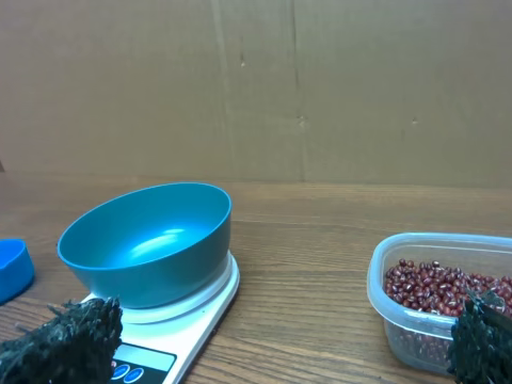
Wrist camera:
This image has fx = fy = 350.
Work out how far left or right the white scale near [168, 331] is from the claw. (Unit: centimeters)
Left 11.4 cm
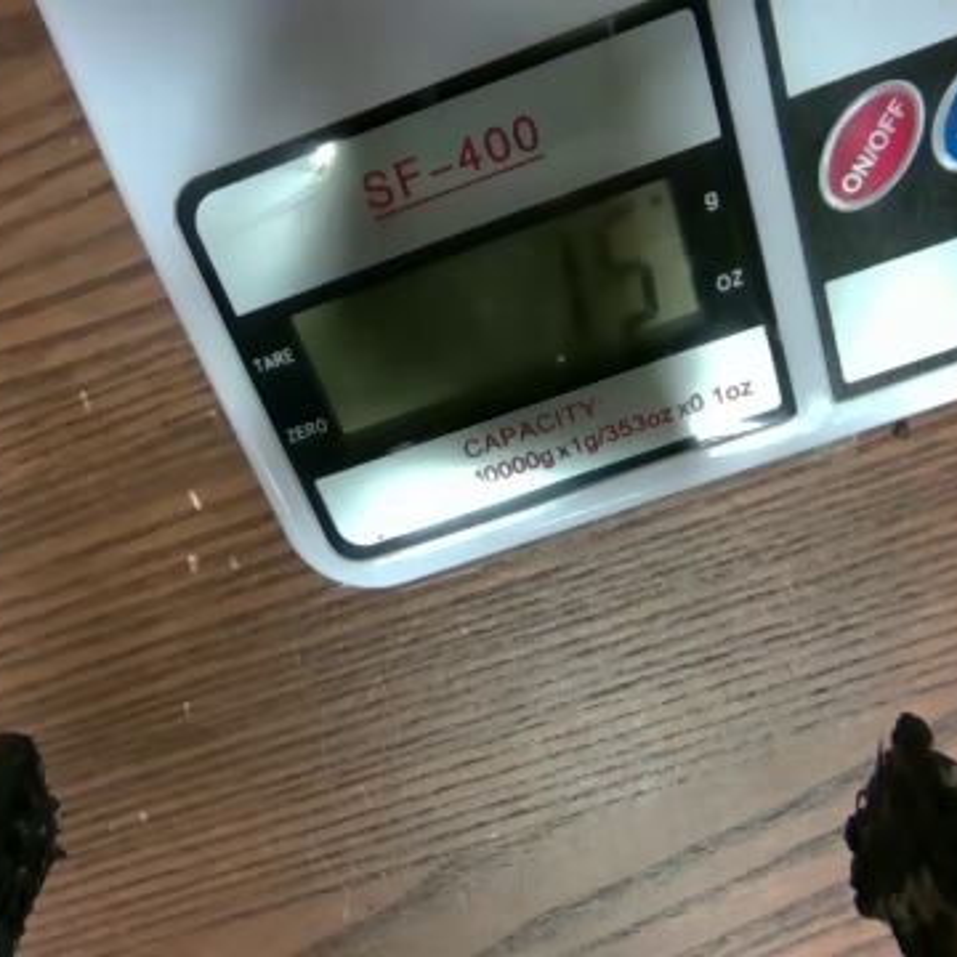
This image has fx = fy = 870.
Work out how far left or right the scale near [586, 248] is from the claw. (Unit: centimeters)
Right 1.5 cm
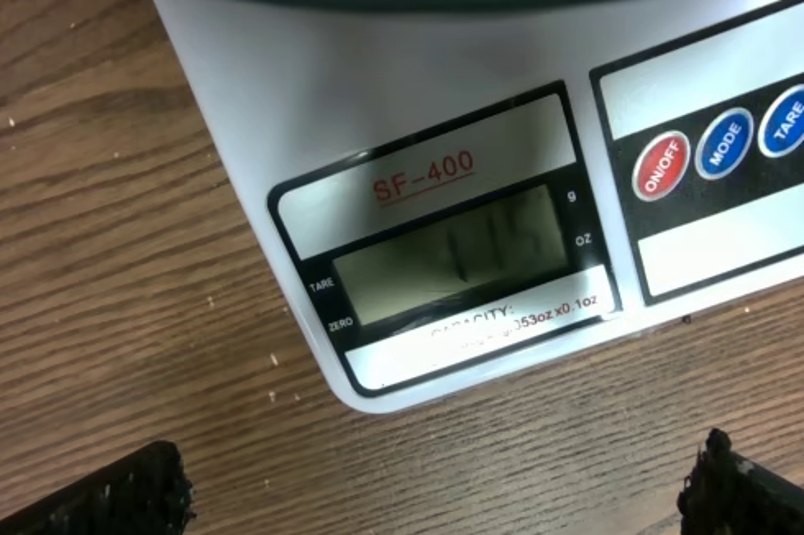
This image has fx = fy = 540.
Work out how far left or right the scale near [535, 178] is from the claw. (Unit: centimeters)
Right 2.0 cm
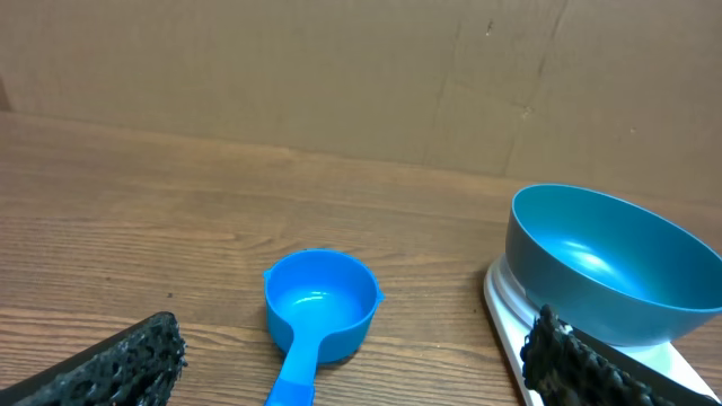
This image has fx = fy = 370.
Work out how far left or right the blue bowl near [625, 274] is from the claw. (Unit: centimeters)
Right 25.6 cm
